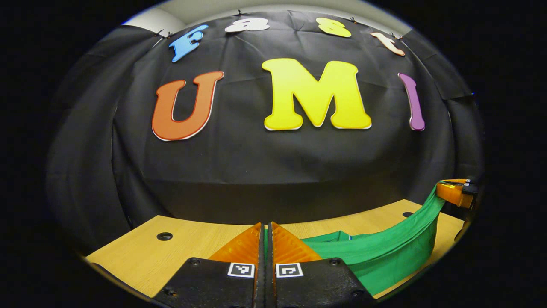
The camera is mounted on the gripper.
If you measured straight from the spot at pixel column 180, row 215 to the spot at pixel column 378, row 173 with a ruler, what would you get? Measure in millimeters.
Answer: 734
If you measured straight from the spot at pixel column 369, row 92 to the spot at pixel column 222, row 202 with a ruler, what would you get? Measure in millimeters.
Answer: 652
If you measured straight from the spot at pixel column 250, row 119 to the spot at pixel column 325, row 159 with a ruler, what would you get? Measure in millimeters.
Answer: 246
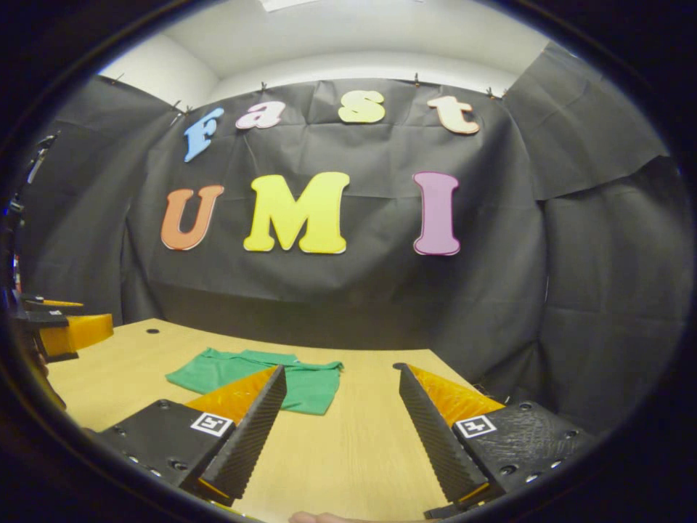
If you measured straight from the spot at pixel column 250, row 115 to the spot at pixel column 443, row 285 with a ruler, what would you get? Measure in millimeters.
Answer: 1200
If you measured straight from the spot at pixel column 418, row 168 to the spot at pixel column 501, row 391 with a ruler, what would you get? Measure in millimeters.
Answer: 983
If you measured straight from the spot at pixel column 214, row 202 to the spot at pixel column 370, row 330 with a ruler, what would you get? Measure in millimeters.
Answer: 795
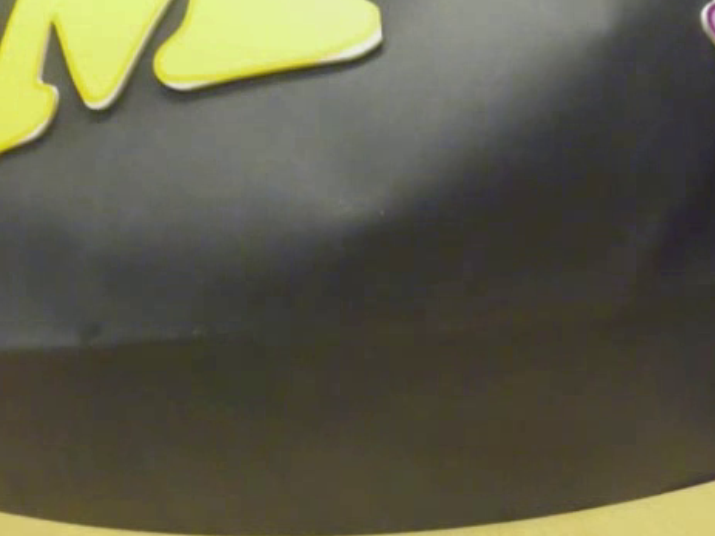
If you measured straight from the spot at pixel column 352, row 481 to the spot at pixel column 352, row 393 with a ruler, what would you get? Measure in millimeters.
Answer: 76
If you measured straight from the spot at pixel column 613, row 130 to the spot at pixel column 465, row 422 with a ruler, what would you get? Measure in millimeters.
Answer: 219
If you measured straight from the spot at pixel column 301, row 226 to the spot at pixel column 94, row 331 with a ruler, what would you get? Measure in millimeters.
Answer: 150
